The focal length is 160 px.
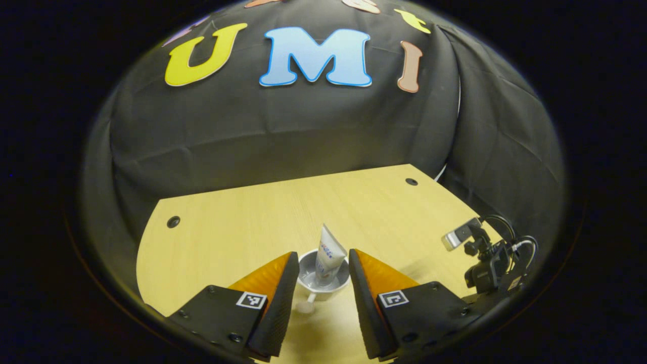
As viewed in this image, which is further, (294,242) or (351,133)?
(351,133)

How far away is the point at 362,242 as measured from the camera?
0.345 meters

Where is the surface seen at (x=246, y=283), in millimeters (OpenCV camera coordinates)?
(-50, 75, 77)

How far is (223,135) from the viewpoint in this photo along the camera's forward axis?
464 millimetres

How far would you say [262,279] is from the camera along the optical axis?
0.279 feet

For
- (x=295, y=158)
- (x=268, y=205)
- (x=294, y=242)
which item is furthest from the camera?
(x=295, y=158)

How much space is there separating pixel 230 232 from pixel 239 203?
5.24 inches

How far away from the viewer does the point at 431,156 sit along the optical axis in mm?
775

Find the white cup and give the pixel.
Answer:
(308, 279)

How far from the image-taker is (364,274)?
94mm

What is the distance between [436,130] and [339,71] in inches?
24.78

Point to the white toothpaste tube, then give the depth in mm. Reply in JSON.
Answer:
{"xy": [327, 253], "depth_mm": 173}

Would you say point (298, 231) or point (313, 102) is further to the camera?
point (313, 102)

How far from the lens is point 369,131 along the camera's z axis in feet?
2.116

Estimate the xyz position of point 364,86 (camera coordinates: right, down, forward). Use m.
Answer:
(0.168, -0.448, 0.526)

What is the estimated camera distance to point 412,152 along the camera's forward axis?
785 mm

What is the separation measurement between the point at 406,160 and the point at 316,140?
1.743 ft

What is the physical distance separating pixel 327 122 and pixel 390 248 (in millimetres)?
522

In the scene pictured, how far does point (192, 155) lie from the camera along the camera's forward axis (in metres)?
0.446
